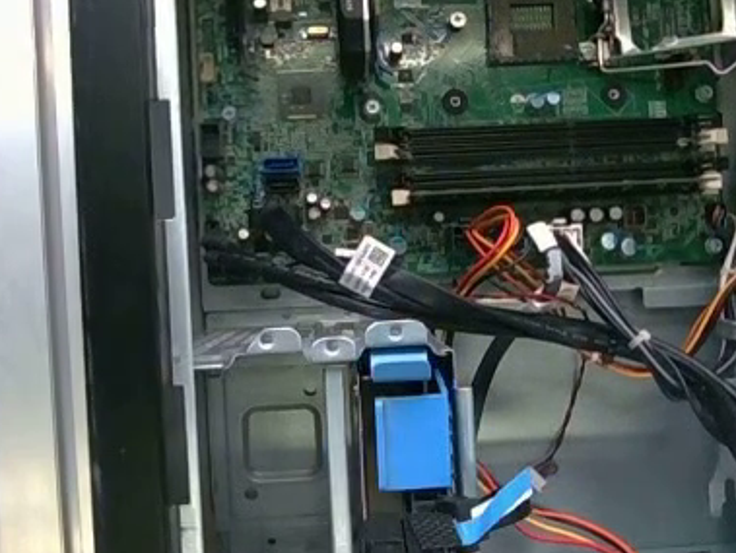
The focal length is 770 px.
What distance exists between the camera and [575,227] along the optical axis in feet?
1.11

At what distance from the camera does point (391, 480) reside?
220mm

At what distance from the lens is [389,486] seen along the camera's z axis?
0.22 meters

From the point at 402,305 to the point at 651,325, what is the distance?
150mm

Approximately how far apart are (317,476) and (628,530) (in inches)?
6.12

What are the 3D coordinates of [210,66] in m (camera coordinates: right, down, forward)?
(-0.073, -0.097, 0.353)

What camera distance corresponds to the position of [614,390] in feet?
1.25

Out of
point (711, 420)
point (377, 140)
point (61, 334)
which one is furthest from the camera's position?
point (61, 334)

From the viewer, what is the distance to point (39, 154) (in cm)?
37.4

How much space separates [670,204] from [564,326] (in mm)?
99

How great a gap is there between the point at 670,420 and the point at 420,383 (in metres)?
0.21

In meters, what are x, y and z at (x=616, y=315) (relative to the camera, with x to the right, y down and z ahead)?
(0.098, 0.015, 0.307)

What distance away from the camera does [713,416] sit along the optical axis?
28.8 cm

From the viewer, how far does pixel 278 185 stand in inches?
13.86

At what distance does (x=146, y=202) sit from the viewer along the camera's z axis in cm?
19.9

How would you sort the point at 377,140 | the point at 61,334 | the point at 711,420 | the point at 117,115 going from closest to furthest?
the point at 117,115 → the point at 711,420 → the point at 377,140 → the point at 61,334

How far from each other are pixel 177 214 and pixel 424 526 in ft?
0.37

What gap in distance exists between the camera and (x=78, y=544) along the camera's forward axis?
37.7 cm

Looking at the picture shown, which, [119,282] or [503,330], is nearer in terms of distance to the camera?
[119,282]

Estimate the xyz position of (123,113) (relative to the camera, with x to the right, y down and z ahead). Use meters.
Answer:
(-0.064, -0.042, 0.198)

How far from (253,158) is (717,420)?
22.2 centimetres

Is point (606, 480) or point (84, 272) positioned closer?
point (84, 272)
